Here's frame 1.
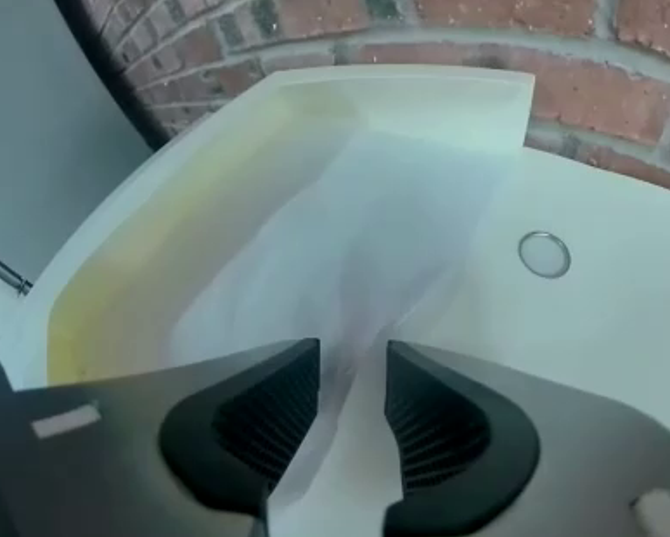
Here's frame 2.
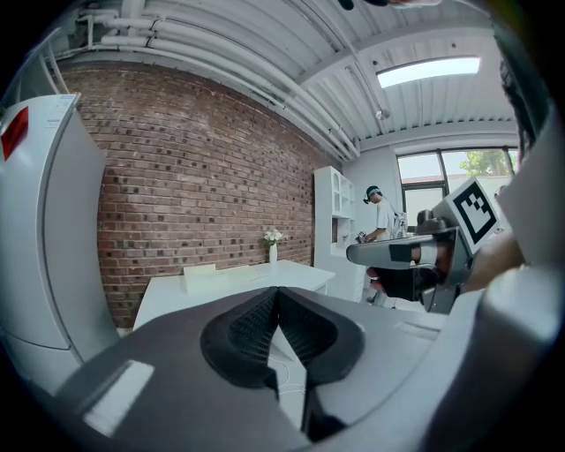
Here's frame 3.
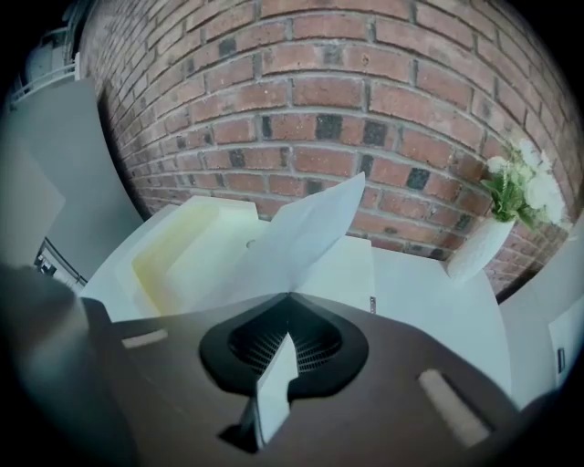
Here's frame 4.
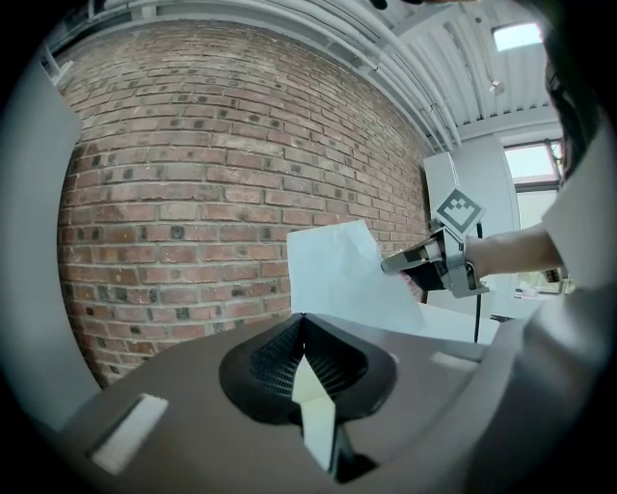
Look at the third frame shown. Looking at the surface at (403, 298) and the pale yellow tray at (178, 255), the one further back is the pale yellow tray at (178, 255).
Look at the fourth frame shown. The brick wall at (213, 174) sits 36.8 centimetres from the camera.
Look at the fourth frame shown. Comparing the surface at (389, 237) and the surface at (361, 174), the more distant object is the surface at (389, 237).
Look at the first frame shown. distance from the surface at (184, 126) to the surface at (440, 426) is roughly 69.8 centimetres
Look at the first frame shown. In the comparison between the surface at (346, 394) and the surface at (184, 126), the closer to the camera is the surface at (346, 394).
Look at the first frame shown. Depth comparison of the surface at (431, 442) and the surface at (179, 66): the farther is the surface at (179, 66).
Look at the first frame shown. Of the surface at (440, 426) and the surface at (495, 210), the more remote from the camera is the surface at (495, 210).
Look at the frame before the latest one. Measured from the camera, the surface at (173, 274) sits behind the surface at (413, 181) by 4.2 centimetres.
